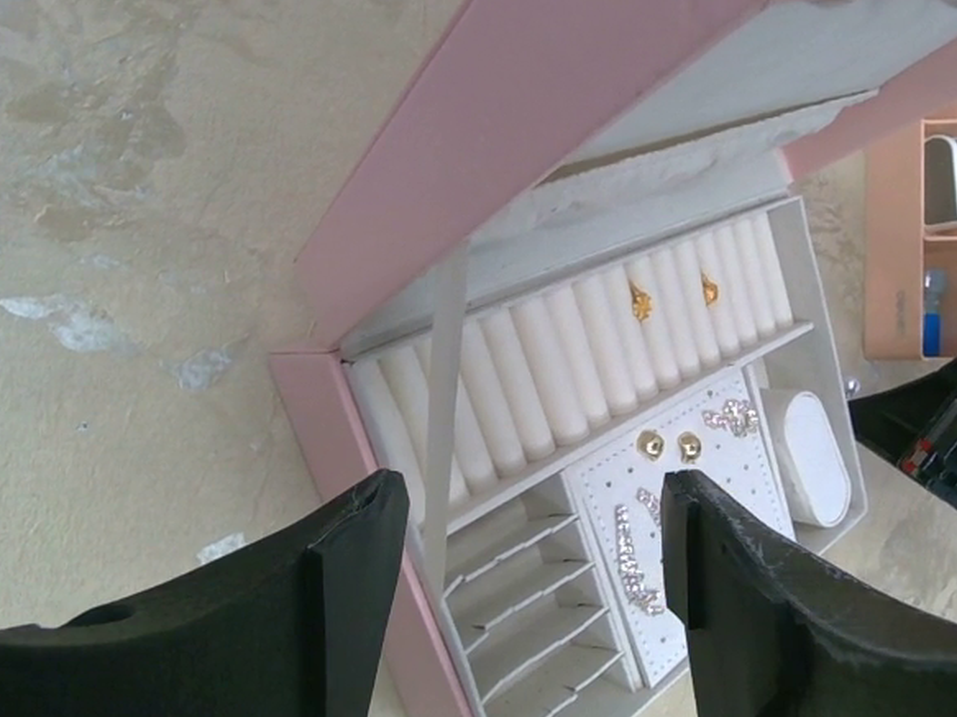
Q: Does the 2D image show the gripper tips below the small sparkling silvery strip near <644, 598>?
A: No.
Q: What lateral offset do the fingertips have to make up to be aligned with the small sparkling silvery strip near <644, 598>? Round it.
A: Right by 3 centimetres.
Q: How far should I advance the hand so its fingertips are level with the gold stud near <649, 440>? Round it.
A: Roughly 9 centimetres.
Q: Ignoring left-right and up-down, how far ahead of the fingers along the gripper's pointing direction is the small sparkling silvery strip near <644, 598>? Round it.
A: Roughly 4 centimetres.
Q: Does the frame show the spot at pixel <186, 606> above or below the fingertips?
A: Below.
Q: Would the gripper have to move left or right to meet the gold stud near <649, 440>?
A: Right.
